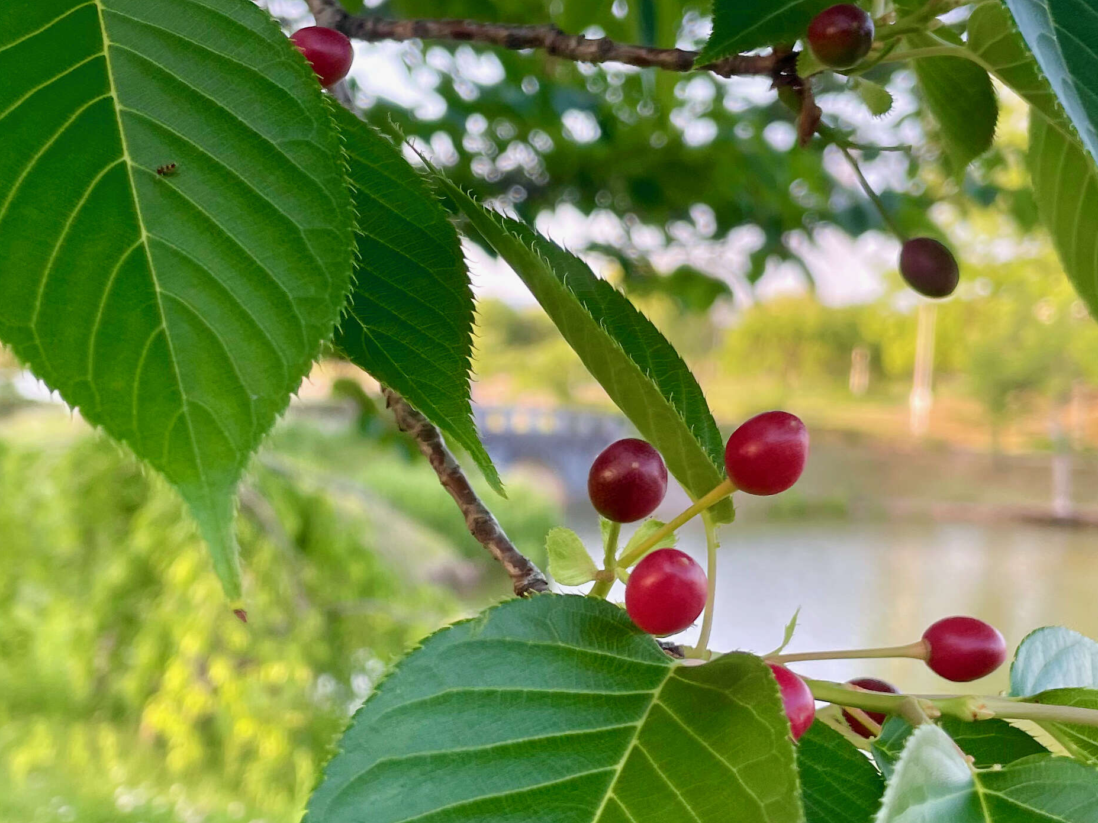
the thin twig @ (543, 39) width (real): 0.005 m
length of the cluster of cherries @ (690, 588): 0.059 m
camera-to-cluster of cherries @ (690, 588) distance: 0.215 m
